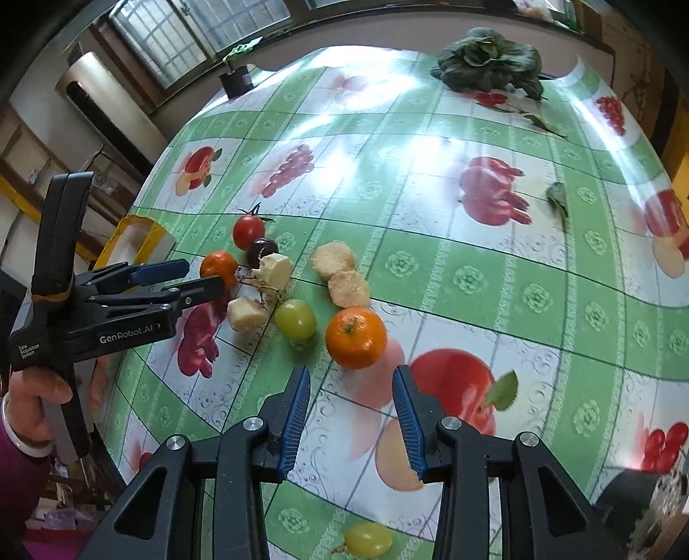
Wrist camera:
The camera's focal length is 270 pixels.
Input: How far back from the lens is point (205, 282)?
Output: Roughly 17.7 centimetres.
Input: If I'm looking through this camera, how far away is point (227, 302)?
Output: Roughly 22.0 centimetres.
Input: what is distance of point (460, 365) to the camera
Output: Roughly 14.6 centimetres.
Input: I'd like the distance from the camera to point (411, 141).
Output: Roughly 23.5 centimetres.
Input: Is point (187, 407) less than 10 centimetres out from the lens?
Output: No.
